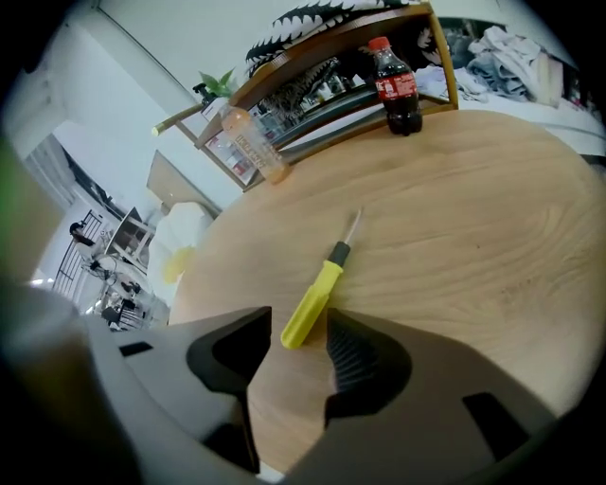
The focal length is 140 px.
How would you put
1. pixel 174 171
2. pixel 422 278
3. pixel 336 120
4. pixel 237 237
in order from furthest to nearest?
pixel 174 171
pixel 336 120
pixel 237 237
pixel 422 278

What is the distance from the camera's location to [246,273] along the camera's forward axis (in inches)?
8.20

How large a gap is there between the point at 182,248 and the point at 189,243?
0.132 metres

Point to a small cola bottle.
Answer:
[396, 86]

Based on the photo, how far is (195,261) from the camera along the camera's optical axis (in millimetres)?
382

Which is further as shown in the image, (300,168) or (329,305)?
(300,168)

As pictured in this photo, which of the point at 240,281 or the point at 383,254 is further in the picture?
the point at 240,281

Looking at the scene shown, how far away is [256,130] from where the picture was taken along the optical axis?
24.3cm

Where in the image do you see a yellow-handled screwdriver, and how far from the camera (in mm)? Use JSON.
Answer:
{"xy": [316, 295], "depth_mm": 116}

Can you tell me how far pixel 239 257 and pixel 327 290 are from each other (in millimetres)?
187

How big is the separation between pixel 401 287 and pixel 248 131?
0.341 metres

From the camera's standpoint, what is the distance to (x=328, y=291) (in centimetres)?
11.7

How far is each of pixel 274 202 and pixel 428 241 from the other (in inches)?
10.38

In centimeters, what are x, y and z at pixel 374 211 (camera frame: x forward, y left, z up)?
(14.5, -8.0, 3.3)

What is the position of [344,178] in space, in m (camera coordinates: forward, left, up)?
(0.206, -0.066, 0.097)

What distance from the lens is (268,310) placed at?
0.095m

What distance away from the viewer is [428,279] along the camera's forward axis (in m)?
0.085

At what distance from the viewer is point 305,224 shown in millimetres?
196

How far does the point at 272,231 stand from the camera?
23.1 centimetres
